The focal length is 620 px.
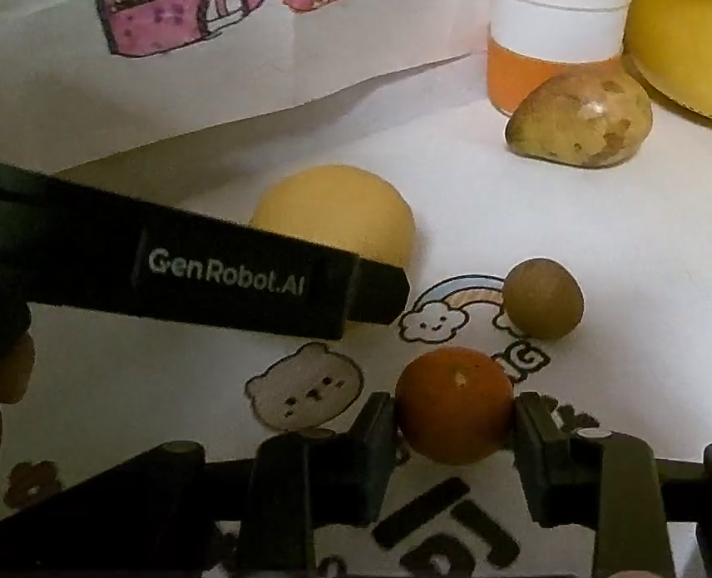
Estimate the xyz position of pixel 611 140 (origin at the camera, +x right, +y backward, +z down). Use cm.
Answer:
(12.2, -27.5, -7.1)

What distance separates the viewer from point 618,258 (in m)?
0.246

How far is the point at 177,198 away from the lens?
289mm

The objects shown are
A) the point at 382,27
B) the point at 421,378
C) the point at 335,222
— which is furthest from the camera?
the point at 382,27

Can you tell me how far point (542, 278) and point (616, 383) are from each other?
45mm

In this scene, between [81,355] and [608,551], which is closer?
[608,551]

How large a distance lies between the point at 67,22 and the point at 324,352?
16.6cm

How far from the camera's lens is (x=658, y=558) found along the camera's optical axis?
0.058 metres

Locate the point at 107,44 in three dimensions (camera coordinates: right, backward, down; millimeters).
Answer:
(-106, -228, -98)

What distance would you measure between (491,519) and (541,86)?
0.240 metres

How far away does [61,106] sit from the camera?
0.229 meters

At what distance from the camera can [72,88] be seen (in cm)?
22.9

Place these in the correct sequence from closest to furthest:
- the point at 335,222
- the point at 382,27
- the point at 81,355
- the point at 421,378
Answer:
the point at 421,378
the point at 335,222
the point at 81,355
the point at 382,27

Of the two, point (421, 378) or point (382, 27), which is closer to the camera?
point (421, 378)

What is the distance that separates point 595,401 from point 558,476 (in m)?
0.108

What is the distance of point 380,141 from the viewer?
327 millimetres

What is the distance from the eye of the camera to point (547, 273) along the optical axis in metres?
0.206

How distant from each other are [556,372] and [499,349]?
0.073 feet

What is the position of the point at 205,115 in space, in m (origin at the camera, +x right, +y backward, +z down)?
(-0.069, -0.265, -0.076)

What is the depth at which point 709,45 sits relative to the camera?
28.5 cm

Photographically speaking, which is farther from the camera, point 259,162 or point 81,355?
point 259,162

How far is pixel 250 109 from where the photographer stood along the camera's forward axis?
0.274m

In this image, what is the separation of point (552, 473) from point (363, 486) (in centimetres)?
3.1
